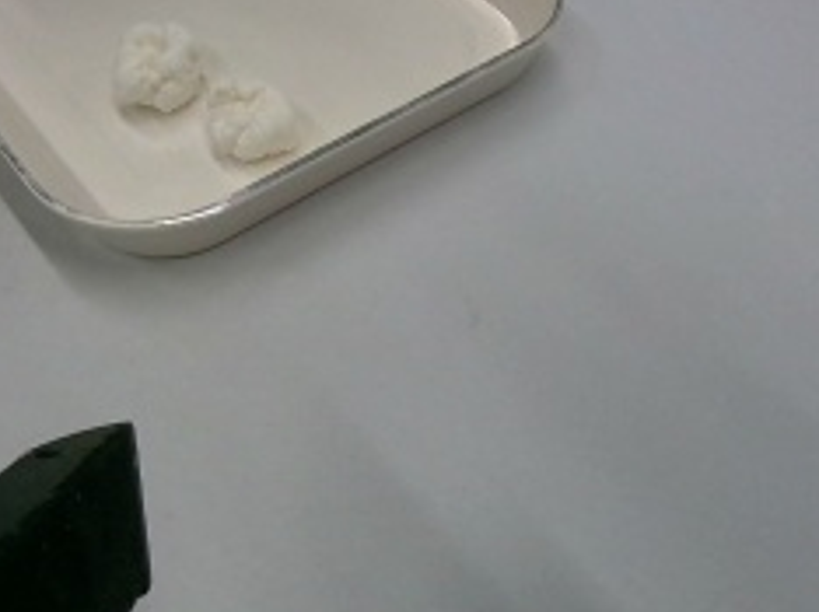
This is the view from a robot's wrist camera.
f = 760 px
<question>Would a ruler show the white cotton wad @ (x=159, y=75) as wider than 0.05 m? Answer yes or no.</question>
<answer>No</answer>
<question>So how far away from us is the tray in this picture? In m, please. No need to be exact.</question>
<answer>0.21</answer>
